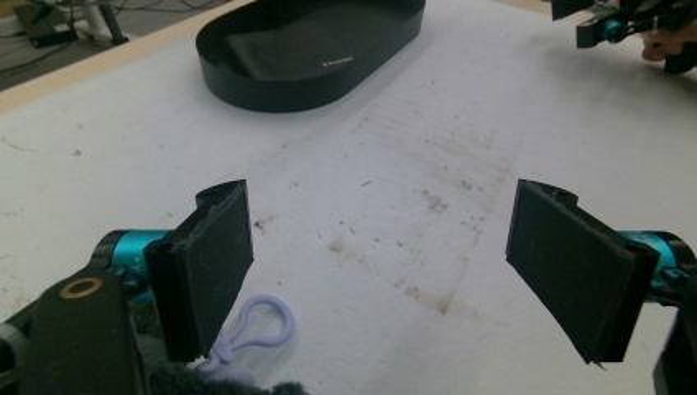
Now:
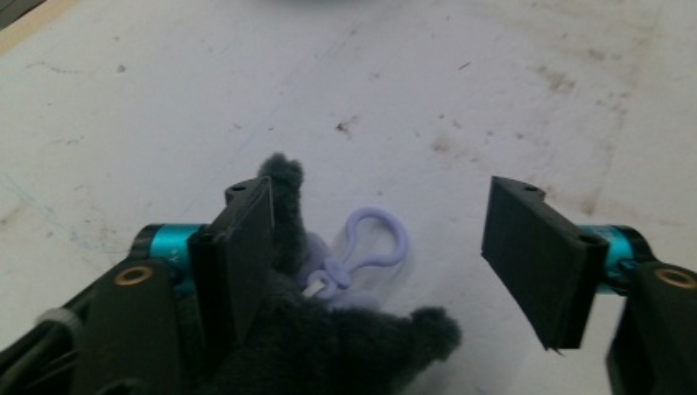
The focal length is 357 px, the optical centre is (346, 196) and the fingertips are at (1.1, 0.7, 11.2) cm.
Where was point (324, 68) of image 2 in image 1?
[255, 173]
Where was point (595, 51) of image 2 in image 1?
[465, 183]
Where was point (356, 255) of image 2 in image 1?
[246, 336]
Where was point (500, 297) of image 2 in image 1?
[364, 379]
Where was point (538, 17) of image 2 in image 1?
[428, 151]
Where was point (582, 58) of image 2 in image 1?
[456, 187]
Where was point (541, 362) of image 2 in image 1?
out of view
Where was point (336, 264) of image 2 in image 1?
[223, 342]
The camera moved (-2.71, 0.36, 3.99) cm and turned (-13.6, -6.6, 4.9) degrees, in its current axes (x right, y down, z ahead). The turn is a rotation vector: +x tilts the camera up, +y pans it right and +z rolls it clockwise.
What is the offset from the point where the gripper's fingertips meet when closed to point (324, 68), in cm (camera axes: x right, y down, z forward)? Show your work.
Same point in image 1: (255, 173)
Lens distortion: small
Corrected for the turn = (255, 173) rotated by (13.6, 6.6, -4.9) degrees = (290, 93)
Shift in x = 290 − 324 = -34 px
Pixels from centre = 290 − 346 = -56 px
Depth = (focal length × move right − pixels from centre × move ahead) ÷ shift = (357 × (-2.71) − (-56) × 3.99) ÷ (-34) = (-967.47 − (-223.44)) ÷ (-34) = -744.03 ÷ (-34) = 21.9 cm
Right of the camera = (x − centre x) × depth ÷ focal length = (324 − 346) × 21.9 ÷ 357 = -1.3 cm
Down from the camera = (y − centre y) × depth ÷ focal length = (68 − 196) × 21.9 ÷ 357 = -7.9 cm
Offset = (right, down, depth) − fingertips = (-1.3, -7.9, 21.9) − (1.1, 0.7, 11.2) = (-2.4, -8.6, 10.7) cm
Would the fingertips close on that exact spot? no
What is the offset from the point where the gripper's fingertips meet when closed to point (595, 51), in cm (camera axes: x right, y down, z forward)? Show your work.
Same point in image 1: (465, 183)
Lens distortion: small
Corrected for the turn = (465, 183) rotated by (13.6, 6.6, -4.9) degrees = (514, 80)
Shift in x = 514 − 595 = -81 px
Pixels from centre = 514 − 346 = 168 px
Depth = (focal length × move right − pixels from centre × move ahead) ÷ shift = (357 × (-2.71) − 168 × 3.99) ÷ (-81) = (-967.47 − 670.32) ÷ (-81) = -1637.79 ÷ (-81) = 20.2 cm
Right of the camera ≈ 14.3 cm
Down from the camera ≈ -8.3 cm
Offset = (right, down, depth) − fingertips = (14.3, -8.3, 20.2) − (1.1, 0.7, 11.2) = (13.2, -9.0, 9.0) cm
Would the fingertips close on that exact spot? no
